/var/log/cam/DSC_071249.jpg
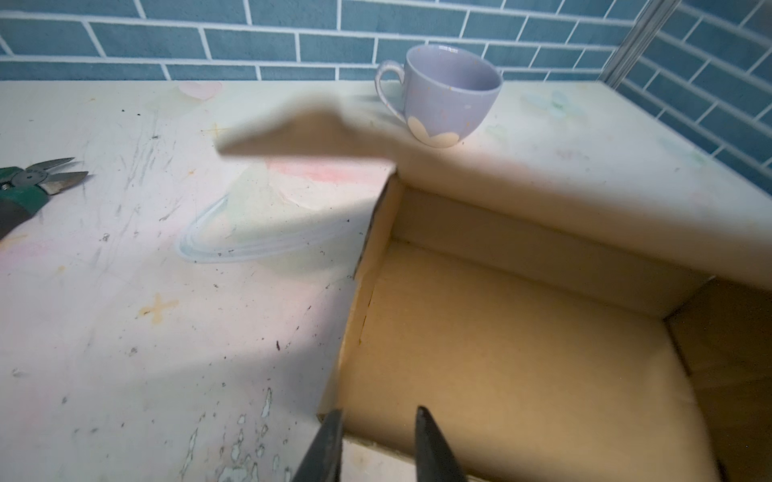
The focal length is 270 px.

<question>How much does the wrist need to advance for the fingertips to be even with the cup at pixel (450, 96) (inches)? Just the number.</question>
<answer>10.7</answer>
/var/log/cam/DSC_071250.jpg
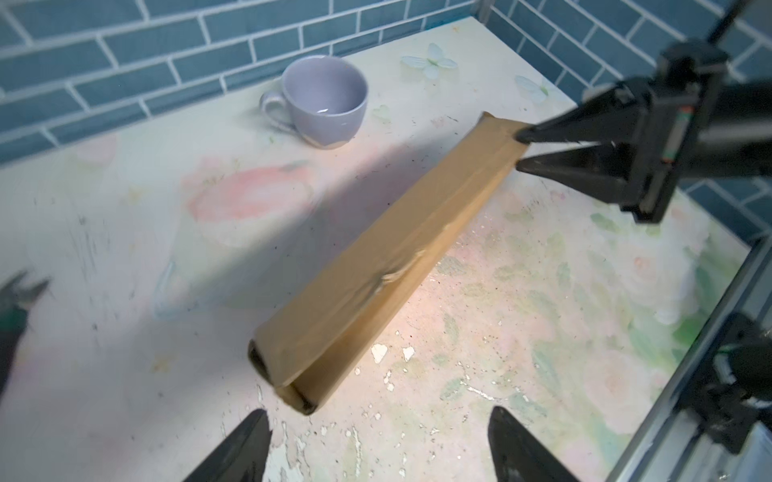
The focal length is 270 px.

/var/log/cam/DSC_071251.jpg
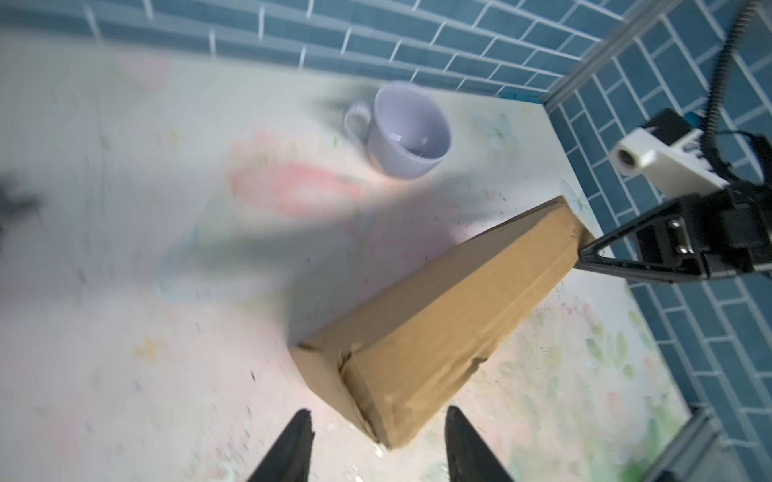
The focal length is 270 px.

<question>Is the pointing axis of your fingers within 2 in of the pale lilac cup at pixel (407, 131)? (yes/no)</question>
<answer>no</answer>
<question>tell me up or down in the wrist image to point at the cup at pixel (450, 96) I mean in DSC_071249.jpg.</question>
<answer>up</answer>
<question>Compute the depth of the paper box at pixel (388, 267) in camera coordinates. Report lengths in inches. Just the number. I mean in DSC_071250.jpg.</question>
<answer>6.4</answer>
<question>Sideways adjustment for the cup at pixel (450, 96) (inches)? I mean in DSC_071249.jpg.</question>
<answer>right: 3.1</answer>
